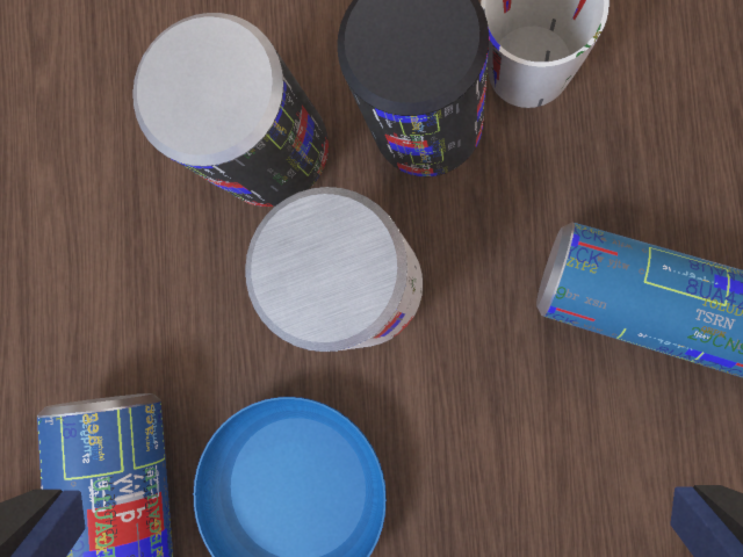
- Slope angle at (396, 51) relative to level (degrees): 0
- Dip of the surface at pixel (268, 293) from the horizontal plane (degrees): 0
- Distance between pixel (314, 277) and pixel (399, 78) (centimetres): 9.4
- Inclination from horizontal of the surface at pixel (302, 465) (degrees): 0
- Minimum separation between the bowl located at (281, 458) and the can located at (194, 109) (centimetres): 11.5
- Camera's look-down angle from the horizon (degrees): 81
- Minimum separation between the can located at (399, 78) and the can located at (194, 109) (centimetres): 2.8
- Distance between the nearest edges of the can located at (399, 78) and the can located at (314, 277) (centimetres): 3.5
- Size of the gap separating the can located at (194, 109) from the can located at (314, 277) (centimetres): 2.9
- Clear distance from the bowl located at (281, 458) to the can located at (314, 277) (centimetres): 3.3
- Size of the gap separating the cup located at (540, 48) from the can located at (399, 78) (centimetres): 0.6
